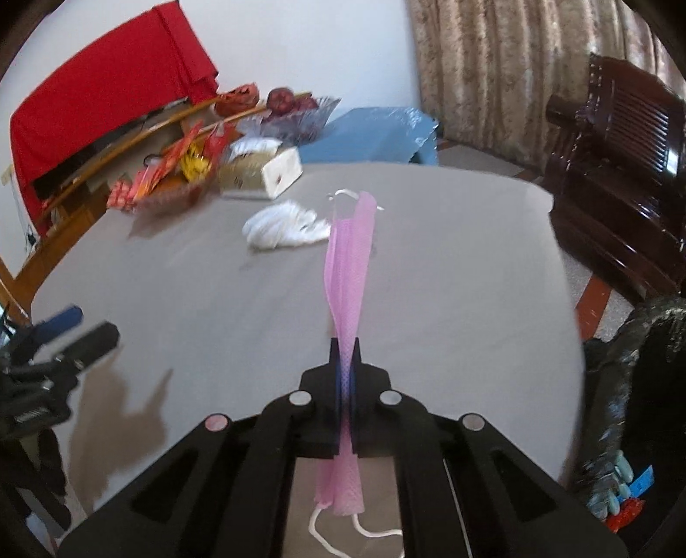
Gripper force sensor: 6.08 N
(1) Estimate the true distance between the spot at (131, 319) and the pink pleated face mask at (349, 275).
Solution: 0.282m
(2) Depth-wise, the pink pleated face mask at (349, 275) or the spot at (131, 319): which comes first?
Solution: The pink pleated face mask at (349, 275)
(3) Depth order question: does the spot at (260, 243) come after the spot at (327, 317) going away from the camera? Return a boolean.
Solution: True
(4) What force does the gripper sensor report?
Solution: The gripper sensor reports a force of 6.08 N.
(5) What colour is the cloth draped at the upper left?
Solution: The cloth is red.
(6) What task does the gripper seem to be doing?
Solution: Handling a pink face mask
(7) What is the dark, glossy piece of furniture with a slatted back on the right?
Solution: A wooden seat
